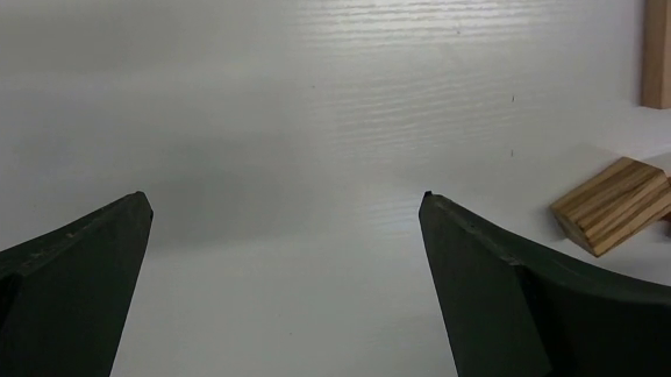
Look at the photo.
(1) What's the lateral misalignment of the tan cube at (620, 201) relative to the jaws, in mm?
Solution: 198 millimetres right
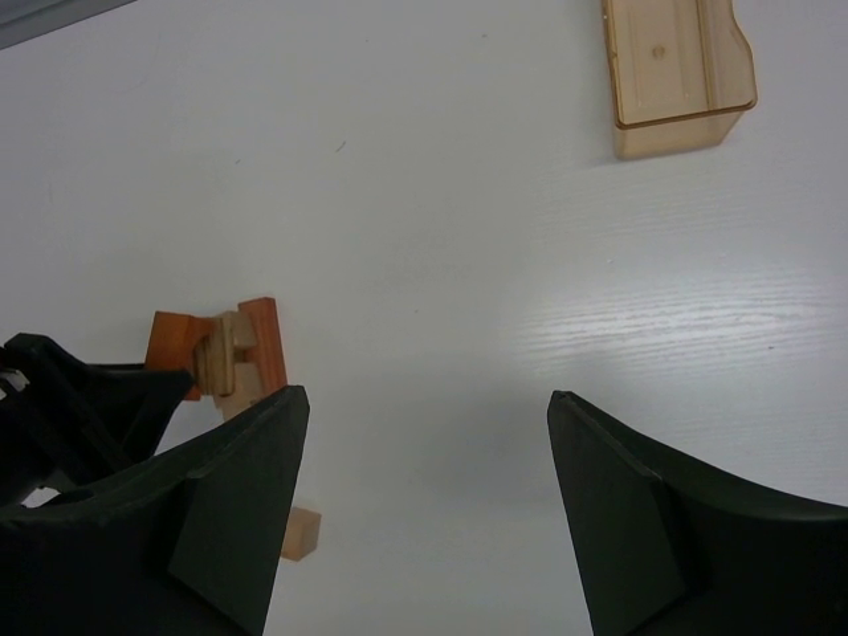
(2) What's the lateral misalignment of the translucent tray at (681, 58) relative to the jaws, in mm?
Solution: 185 millimetres right
